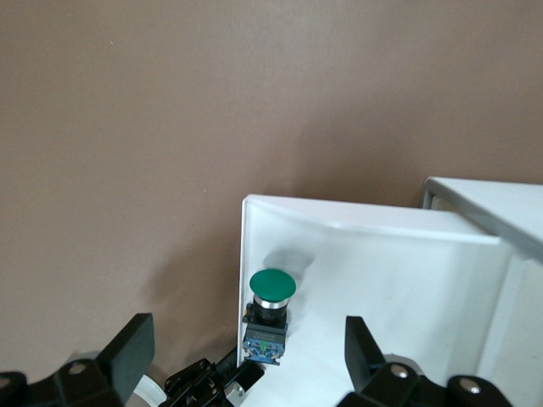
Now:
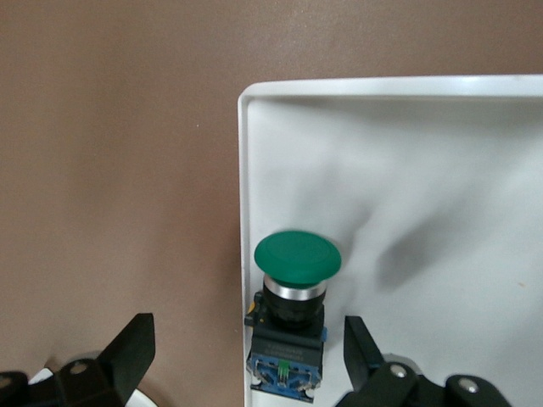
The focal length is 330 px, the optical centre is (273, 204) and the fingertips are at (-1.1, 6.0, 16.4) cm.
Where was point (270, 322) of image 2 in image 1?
[256, 320]
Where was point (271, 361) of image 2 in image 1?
[257, 342]
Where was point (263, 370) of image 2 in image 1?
[251, 347]
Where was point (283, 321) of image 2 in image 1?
[264, 320]
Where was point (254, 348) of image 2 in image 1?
[247, 335]
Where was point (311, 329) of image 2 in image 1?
[279, 324]
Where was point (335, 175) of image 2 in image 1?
[296, 242]
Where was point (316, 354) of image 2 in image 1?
[281, 337]
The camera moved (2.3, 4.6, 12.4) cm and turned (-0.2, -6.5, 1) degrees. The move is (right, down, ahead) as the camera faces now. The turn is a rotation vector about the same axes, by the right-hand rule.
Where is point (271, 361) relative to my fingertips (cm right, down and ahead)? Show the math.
In image 1: (257, 342)
Lens distortion: small
With the camera's turn undone = (257, 342) rotated by (0.2, 6.5, -1) degrees = (297, 341)
Shift in x = 297 - 271 = 26 px
Pixels from centre = 297 - 273 = 24 px
Depth = (focal length * move right - pixels from centre * move ahead) / shift = (330 * 2.3 - 24 * 12.4) / 26 = (759 - 297.6) / 26 = 461.4 / 26 = 17.7 cm
Right of the camera = (x - centre x) * depth / focal length = (271 - 273) * 17.7 / 330 = -0.1 cm
Down from the camera = (y - centre y) * depth / focal length = (361 - 204) * 17.7 / 330 = 8.4 cm
From the fingertips = (right, down, depth) - fingertips = (-0.1, 8.4, 17.7) - (-1.1, 6.0, 16.4) = (1.0, 2.4, 1.3) cm
Between the fingers? no
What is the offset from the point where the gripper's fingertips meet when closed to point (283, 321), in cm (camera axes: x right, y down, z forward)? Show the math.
In image 1: (264, 320)
Lens distortion: small
With the camera's turn undone = (264, 320) rotated by (0.2, 6.5, -1) degrees = (304, 319)
Shift in x = 304 - 283 = 21 px
Pixels from centre = 304 - 273 = 31 px
Depth = (focal length * move right - pixels from centre * move ahead) / shift = (330 * 2.3 - 31 * 12.4) / 21 = (759 - 384.4) / 21 = 374.6 / 21 = 17.8 cm
Right of the camera = (x - centre x) * depth / focal length = (283 - 273) * 17.8 / 330 = 0.5 cm
Down from the camera = (y - centre y) * depth / focal length = (321 - 204) * 17.8 / 330 = 6.3 cm
From the fingertips = (right, down, depth) - fingertips = (0.5, 6.3, 17.8) - (-1.1, 6.0, 16.4) = (1.6, 0.3, 1.4) cm
Between the fingers? maybe
